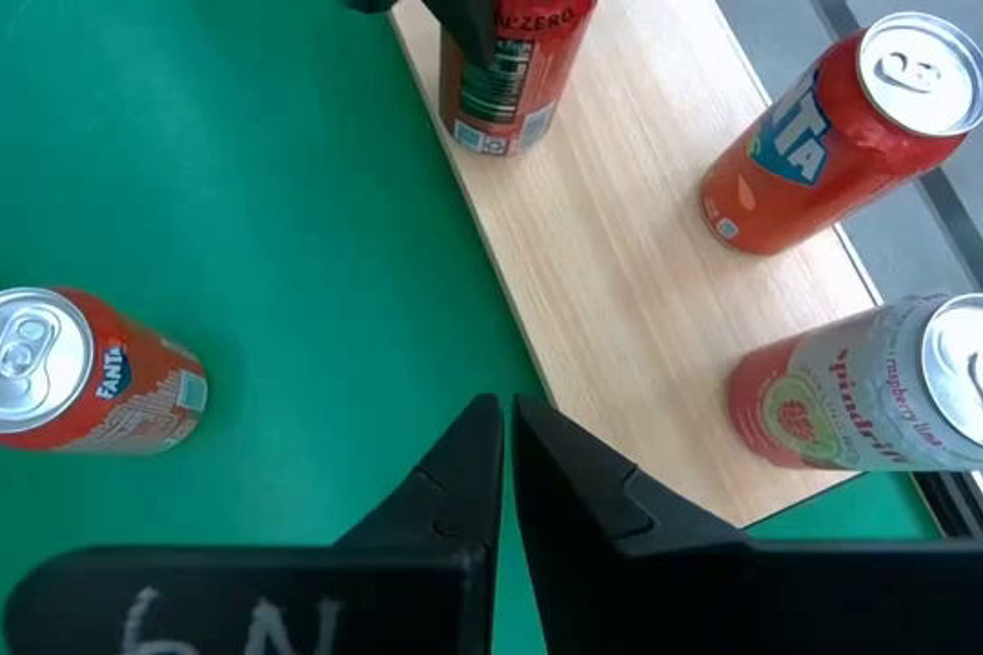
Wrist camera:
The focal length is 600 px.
**Question:** How wide is the red can at (878, 111) from the gripper's point of view, in centimetres?
**Answer:** 5.9 cm

**Question:** what depth is the red can at (878, 111) at
(Unit: centimetres)
**Answer:** 22.0 cm

**Question:** Give me the direct distance from the red can at (878, 111) to the red-white can at (60, 379). (Unit: centimetres)
**Answer:** 32.1 cm

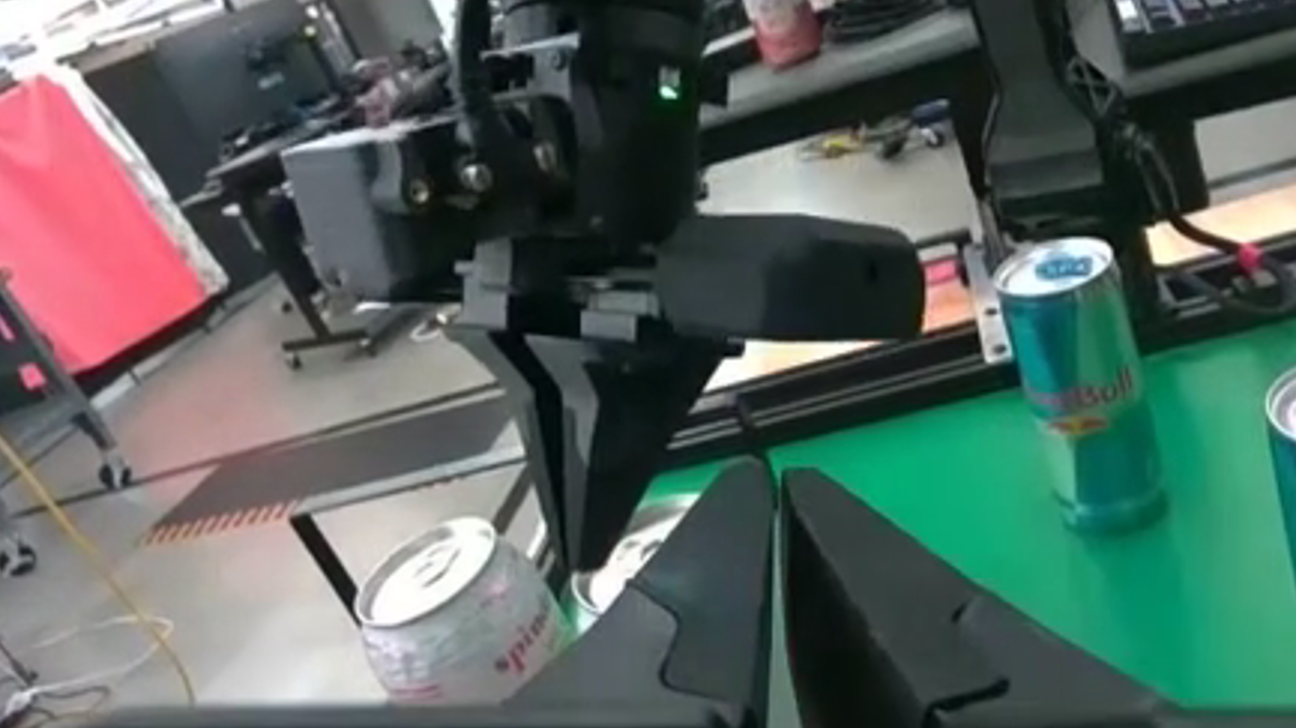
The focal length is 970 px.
**Question:** How wide is the blue-and-silver Red Bull can at (1058, 283) from the gripper's point of view, in centimetres?
**Answer:** 5.1 cm

**Question:** what depth is the blue-and-silver Red Bull can at (1058, 283) at
(Unit: centimetres)
**Answer:** 41.7 cm

**Question:** Give me the direct distance from the blue-and-silver Red Bull can at (1058, 283) to the pink-and-white can at (459, 615). (Unit: centimetres)
**Answer:** 28.0 cm

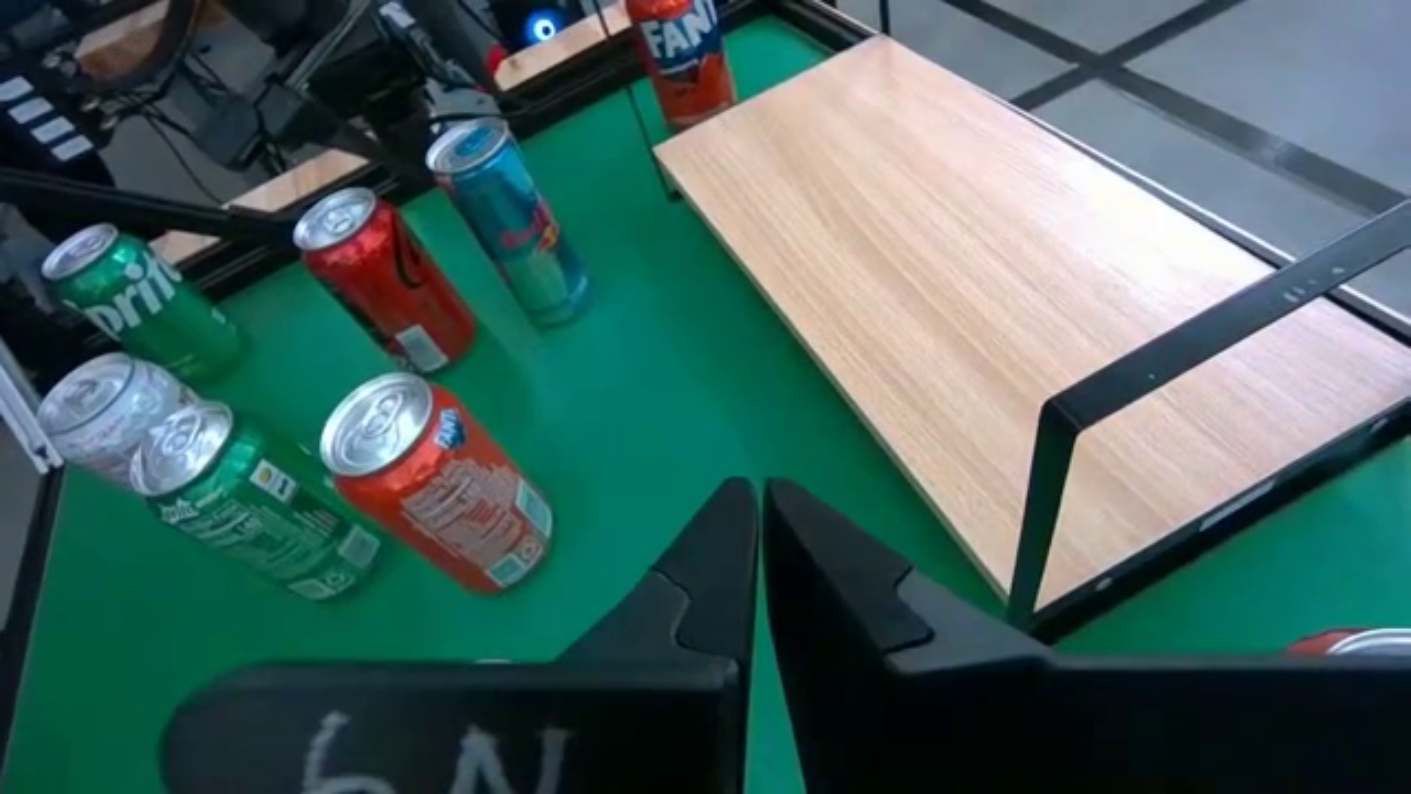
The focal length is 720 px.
**Question:** How wide is the blue-silver can at (477, 166) from the gripper's point of view, in centimetres?
**Answer:** 4.5 cm

**Question:** what depth is the blue-silver can at (477, 166) at
(Unit: centimetres)
**Answer:** 40.3 cm

**Question:** Give me the direct distance from the red Fanta can at (677, 45) to the blue-silver can at (477, 166). (Unit: centimetres)
**Answer:** 22.1 cm

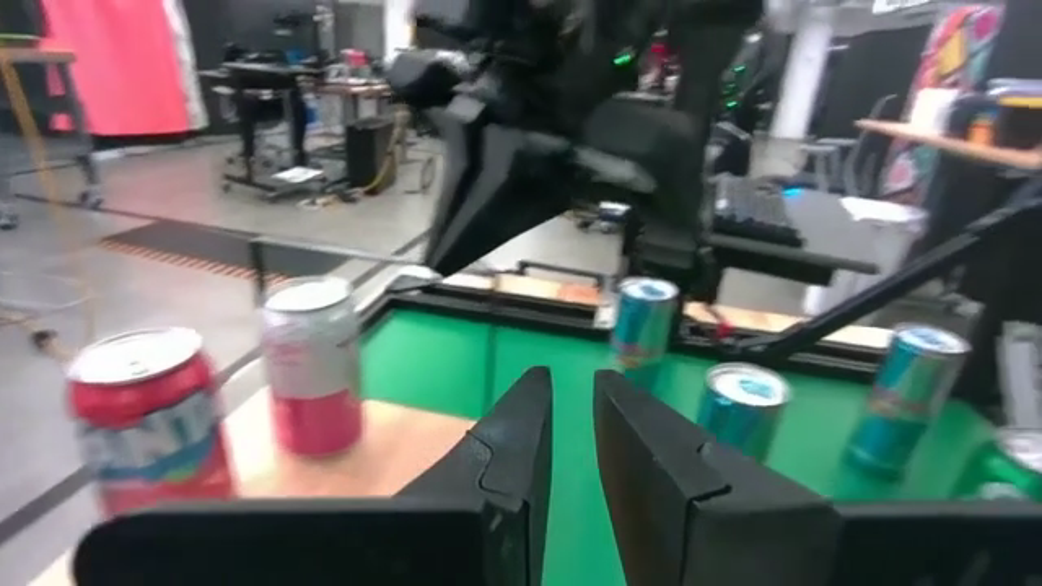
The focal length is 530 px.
**Question:** How wide is the pink-white can at (310, 339) from the gripper's point of view, in centimetres?
**Answer:** 6.4 cm

**Question:** what depth is the red can at (142, 389) at
(Unit: centimetres)
**Answer:** 25.8 cm

**Question:** Give me the direct distance from the red can at (142, 389) to the pink-white can at (310, 339). (Unit: centimetres)
**Answer:** 10.3 cm

